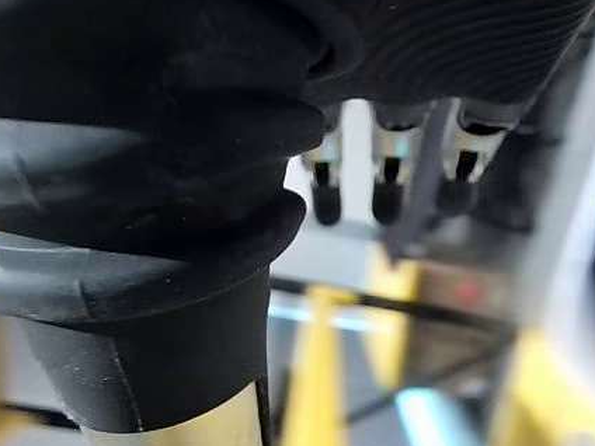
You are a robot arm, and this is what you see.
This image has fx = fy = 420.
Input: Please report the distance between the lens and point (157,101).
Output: 5.6 centimetres
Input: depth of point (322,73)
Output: 7.2 centimetres
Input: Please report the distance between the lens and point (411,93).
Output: 9.2 centimetres
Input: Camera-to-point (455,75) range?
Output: 8.5 centimetres
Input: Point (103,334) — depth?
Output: 7.1 centimetres
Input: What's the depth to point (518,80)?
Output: 8.8 centimetres
